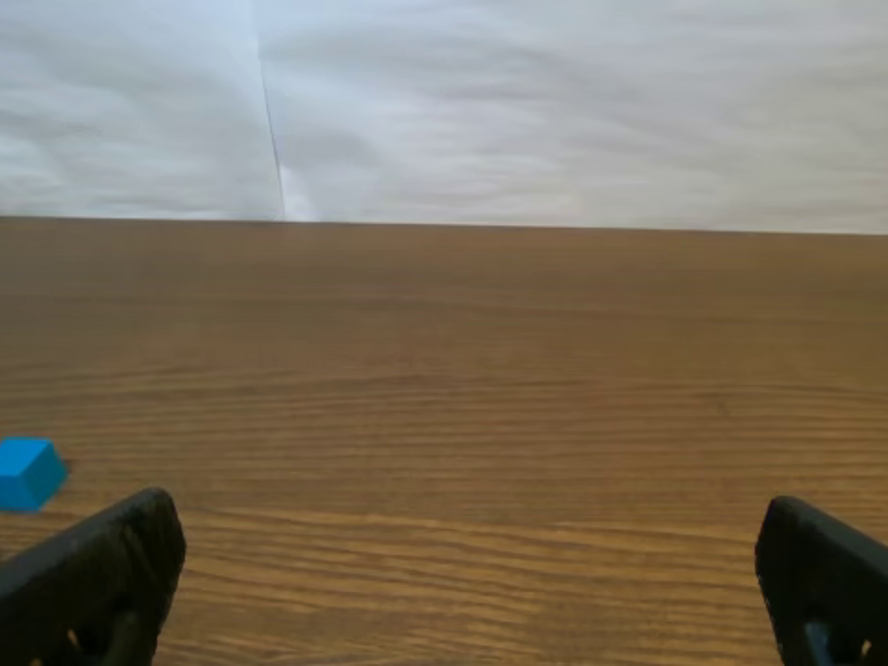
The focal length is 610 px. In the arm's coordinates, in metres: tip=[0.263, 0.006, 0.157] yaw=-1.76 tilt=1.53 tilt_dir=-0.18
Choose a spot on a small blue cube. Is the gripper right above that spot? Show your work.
Small blue cube: pixel (17, 472)
Going straight down, the gripper lands: below the image
Offset right in the image ~ -0.233 m
Offset up in the image ~ 0.152 m
Image right, in the arm's axes = (cos(yaw), sin(yaw)) = (cos(-1.76), sin(-1.76)) = (-0.188, -0.982)
Image up, in the arm's axes = (-sin(yaw), cos(yaw)) = (0.982, -0.188)
Move = offset right * image right + offset up * image up = -0.233 * (-0.188, -0.982) + 0.152 * (0.982, -0.188) = (0.193, 0.200) m
Goal = tip + move = (0.263, 0.006) + (0.193, 0.200) = (0.456, 0.206) m
Distance to move = sqrt(0.193**2 + 0.200**2) = 0.278 m
Lined up (within 0.02 m)? 0.278 >= 0.02, so no
